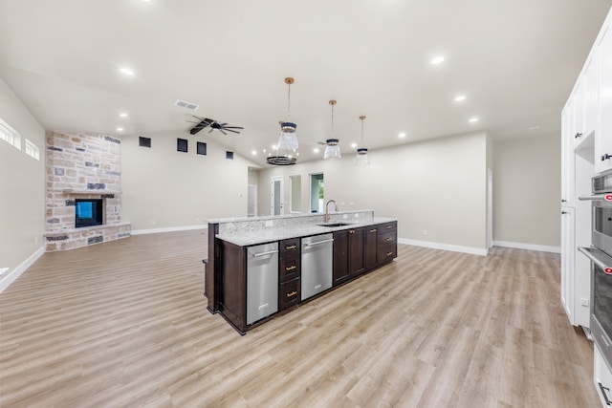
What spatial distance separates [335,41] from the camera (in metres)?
2.36

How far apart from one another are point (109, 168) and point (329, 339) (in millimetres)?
8359

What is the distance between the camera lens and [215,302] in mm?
2670

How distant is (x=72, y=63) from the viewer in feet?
9.20

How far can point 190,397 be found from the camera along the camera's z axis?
155 cm

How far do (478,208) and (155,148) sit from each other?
10108 mm

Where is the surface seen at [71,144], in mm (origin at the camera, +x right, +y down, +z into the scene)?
(-6344, -1602, 6199)

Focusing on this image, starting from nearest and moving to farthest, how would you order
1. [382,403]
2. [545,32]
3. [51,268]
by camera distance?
[382,403], [545,32], [51,268]

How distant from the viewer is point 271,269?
2.50 m

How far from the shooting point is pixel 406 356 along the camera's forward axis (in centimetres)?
197

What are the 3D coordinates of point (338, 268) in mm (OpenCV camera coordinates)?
(495, 961, 3439)

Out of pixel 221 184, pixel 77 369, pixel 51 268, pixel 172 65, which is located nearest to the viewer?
pixel 77 369

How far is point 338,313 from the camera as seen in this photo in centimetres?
270

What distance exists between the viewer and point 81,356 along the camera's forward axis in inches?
75.8

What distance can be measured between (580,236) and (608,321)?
1.49 metres

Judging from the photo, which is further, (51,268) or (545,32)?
(51,268)

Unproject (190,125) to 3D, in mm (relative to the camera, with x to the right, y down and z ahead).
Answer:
(-3975, -2705, 7914)

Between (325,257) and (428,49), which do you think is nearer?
(428,49)

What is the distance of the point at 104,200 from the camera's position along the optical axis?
708 cm

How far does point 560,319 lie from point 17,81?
7884mm

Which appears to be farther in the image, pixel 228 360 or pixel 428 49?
pixel 428 49

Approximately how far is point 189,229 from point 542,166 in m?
11.3

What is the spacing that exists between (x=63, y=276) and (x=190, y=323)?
3084 mm
